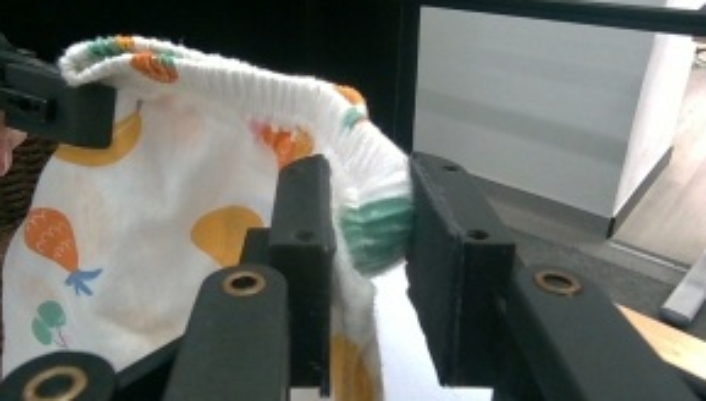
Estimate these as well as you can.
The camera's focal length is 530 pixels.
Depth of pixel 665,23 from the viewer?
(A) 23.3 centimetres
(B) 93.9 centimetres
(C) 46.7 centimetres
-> B
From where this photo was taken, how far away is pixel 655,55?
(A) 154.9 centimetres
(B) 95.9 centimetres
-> A
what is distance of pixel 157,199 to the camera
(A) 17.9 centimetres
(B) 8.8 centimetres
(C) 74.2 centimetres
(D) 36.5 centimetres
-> A
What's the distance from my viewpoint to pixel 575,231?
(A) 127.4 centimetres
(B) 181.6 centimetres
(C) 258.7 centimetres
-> B
